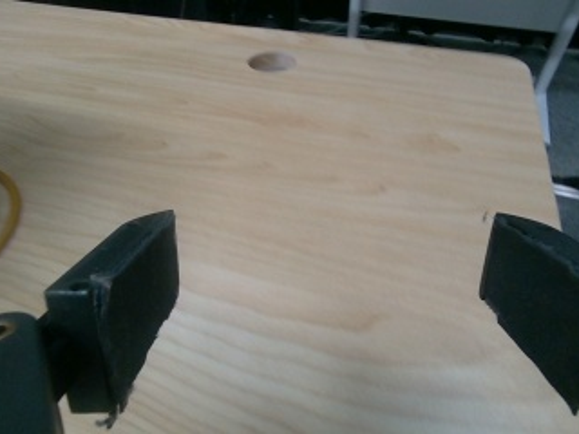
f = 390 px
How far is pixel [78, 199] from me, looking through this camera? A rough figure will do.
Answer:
Around 26 cm.
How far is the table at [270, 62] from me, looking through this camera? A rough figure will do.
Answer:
Around 41 cm.
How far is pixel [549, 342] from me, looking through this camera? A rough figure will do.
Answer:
Around 7 cm.
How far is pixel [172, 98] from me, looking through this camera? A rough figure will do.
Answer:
Around 36 cm.
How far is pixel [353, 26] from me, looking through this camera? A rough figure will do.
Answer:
Around 160 cm.
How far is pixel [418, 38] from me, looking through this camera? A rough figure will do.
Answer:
Around 191 cm.
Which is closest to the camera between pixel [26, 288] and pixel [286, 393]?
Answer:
Pixel [286, 393].
